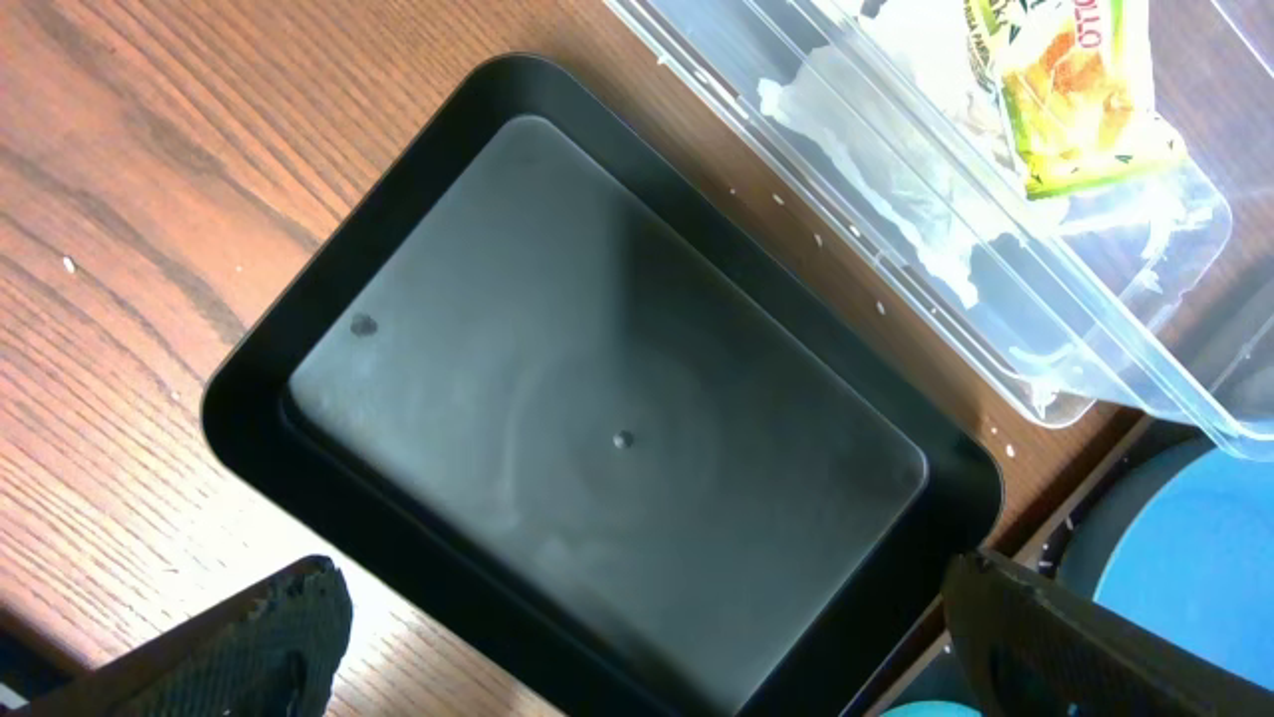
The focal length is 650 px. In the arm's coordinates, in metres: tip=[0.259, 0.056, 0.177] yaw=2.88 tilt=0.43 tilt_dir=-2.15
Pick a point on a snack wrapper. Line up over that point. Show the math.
Snack wrapper: pixel (1060, 50)
Going straight down, the gripper lands at: (578, 415)
Gap right in the image ~ 0.177 m
Gap up in the image ~ 0.144 m
Image right, in the arm's axes = (cos(yaw), sin(yaw)) = (cos(2.88), sin(2.88)) = (-0.966, 0.259)
Image up, in the arm's axes = (-sin(yaw), cos(yaw)) = (-0.259, -0.966)
Move = gap right * image right + gap up * image up = 0.177 * (-0.966, 0.259) + 0.144 * (-0.259, -0.966) = (-0.208, -0.093) m
Target = tip + move = (0.259, 0.056) + (-0.208, -0.093) = (0.051, -0.037) m
Length of the move = sqrt((-0.208)**2 + (-0.093)**2) = 0.228 m
Already lined up (within 0.02 m)? 0.228 >= 0.02, so no
